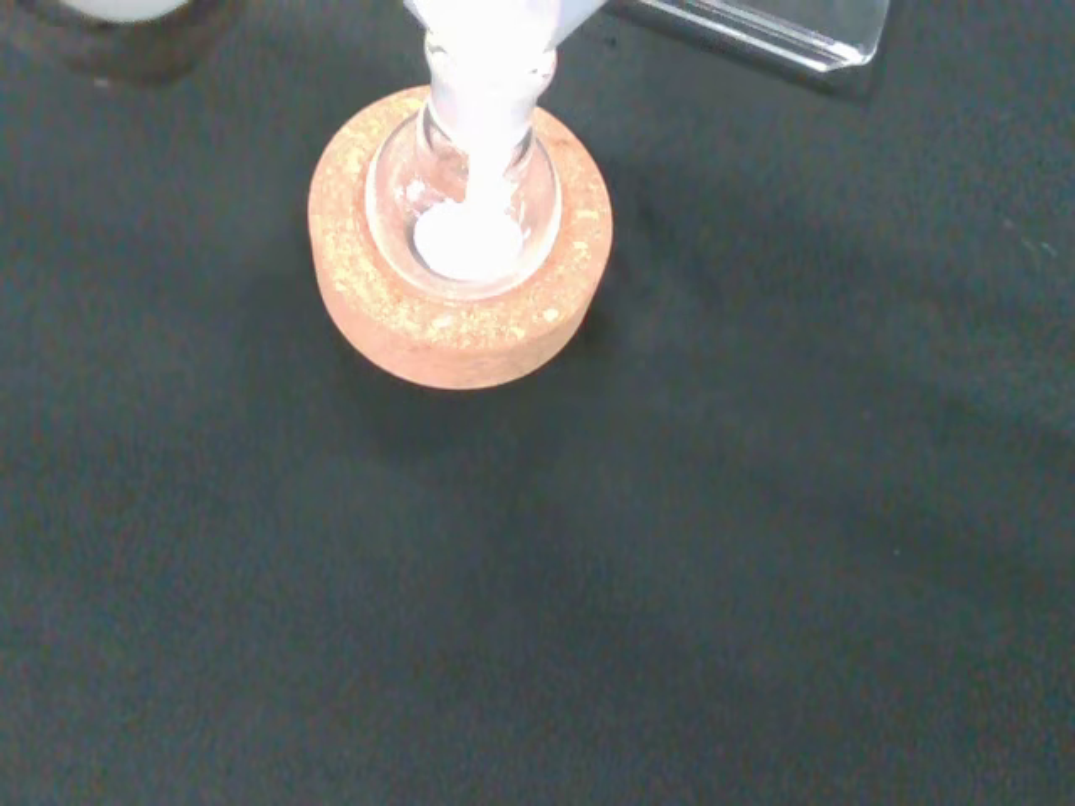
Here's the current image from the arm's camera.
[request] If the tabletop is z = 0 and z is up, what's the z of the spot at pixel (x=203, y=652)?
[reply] It's 0 mm up.
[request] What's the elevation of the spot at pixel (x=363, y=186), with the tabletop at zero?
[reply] It's 31 mm up.
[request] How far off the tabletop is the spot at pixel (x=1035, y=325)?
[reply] Its height is 0 mm.
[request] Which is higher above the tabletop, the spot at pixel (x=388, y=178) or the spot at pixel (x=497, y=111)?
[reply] The spot at pixel (x=497, y=111) is higher.
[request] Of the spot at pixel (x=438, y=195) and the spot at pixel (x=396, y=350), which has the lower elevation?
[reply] The spot at pixel (x=396, y=350) is lower.
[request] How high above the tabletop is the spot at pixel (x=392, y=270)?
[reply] Its height is 31 mm.
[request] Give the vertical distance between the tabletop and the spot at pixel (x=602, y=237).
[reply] It's 28 mm up.
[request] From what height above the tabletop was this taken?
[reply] It's 262 mm up.
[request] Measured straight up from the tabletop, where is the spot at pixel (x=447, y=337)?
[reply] It's 28 mm up.
